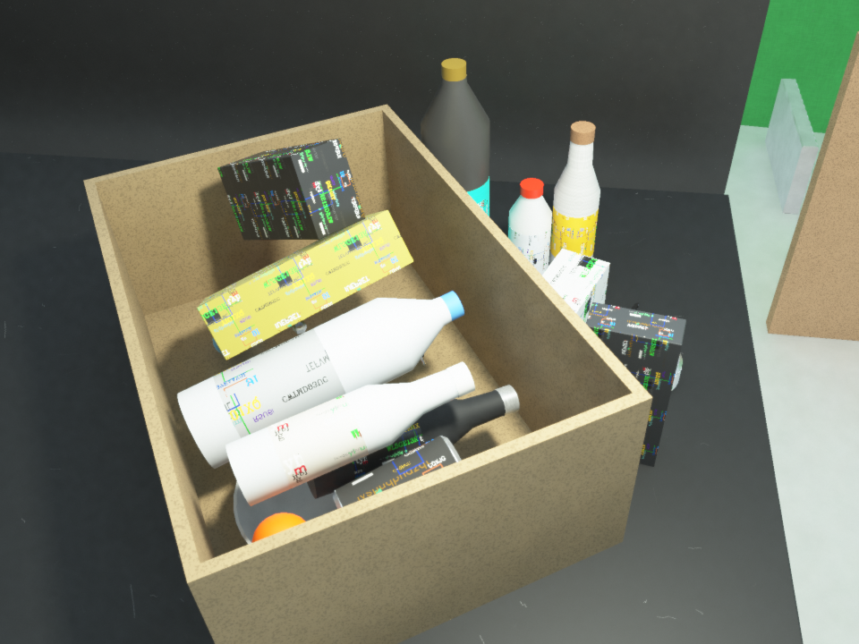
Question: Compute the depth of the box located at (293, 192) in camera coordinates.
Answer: roughly 88.8 centimetres

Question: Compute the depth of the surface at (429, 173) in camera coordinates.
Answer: roughly 100.4 centimetres

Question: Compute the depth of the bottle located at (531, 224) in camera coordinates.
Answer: roughly 108.3 centimetres

